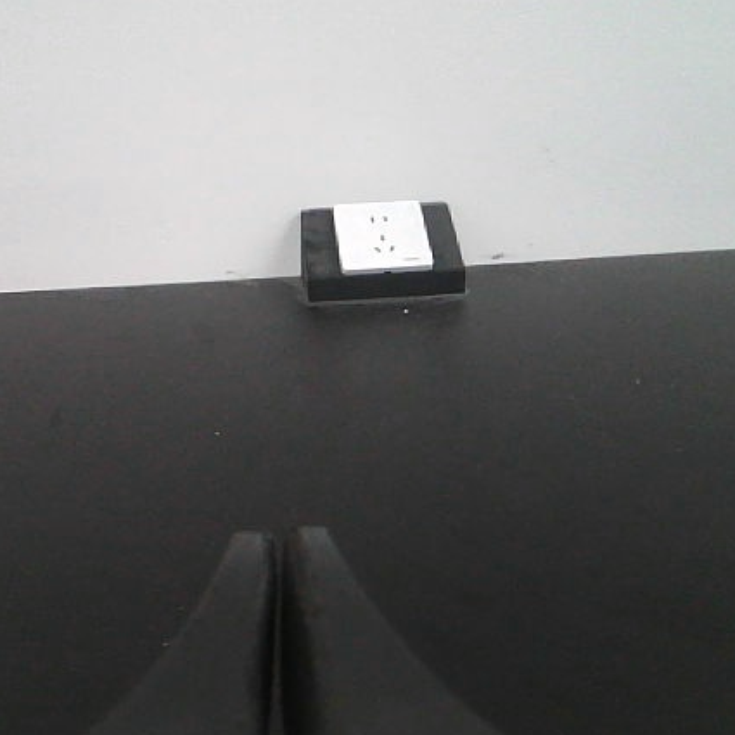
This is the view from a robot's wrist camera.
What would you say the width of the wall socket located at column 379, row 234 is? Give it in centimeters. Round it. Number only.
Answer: 8
